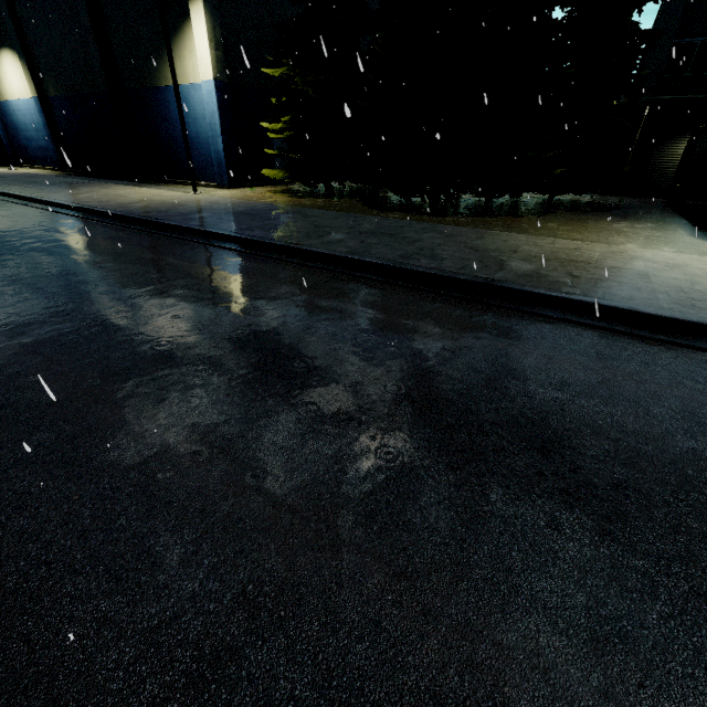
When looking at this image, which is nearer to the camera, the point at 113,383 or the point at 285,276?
the point at 113,383

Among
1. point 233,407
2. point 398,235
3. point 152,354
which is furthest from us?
point 398,235

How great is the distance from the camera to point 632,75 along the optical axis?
1485cm

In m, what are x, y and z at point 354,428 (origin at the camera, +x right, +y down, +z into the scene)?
(0.01, 0.74, 3.53)

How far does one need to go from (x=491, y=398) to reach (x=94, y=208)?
15.4 metres

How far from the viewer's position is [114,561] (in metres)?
2.35

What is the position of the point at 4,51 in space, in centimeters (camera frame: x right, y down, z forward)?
(-2756, -2389, 2795)

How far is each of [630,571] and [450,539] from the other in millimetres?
1180

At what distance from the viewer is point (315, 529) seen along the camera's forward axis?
8.46 ft

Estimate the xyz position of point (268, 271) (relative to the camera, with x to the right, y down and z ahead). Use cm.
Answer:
(-188, -183, 788)

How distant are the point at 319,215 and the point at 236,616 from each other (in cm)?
1250

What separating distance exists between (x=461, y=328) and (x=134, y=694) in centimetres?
514

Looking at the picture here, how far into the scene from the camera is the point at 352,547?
247cm

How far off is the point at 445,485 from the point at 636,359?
3764 millimetres

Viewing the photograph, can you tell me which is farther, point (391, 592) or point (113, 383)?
point (113, 383)

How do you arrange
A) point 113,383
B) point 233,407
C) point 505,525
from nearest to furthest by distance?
point 505,525, point 233,407, point 113,383

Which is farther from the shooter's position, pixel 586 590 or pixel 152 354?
pixel 152 354

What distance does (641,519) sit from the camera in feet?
8.88

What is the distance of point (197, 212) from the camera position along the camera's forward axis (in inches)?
503

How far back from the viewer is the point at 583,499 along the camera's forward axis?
2.85m

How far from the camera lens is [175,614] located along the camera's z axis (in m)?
2.10

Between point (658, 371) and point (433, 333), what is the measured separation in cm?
290

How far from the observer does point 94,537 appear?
8.18ft
